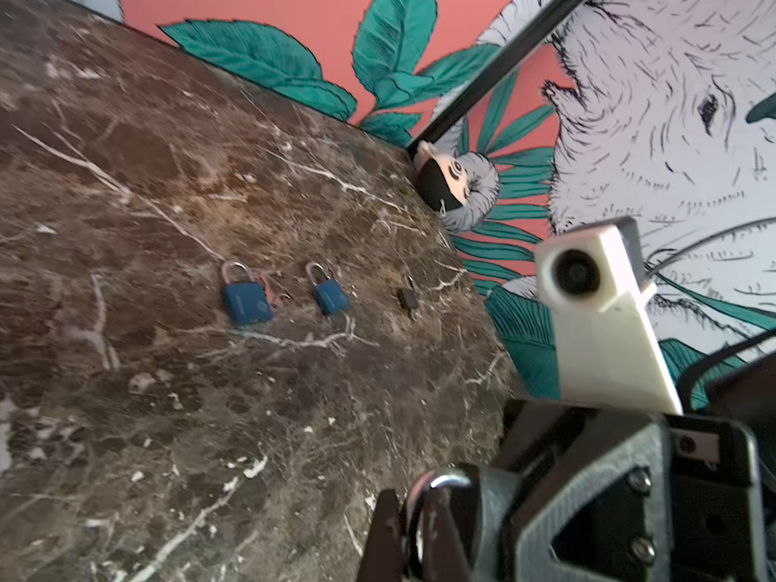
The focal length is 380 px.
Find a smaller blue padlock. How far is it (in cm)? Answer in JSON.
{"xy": [334, 300], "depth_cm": 44.1}
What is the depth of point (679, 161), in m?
0.658
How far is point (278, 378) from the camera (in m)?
0.357
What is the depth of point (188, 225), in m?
0.362
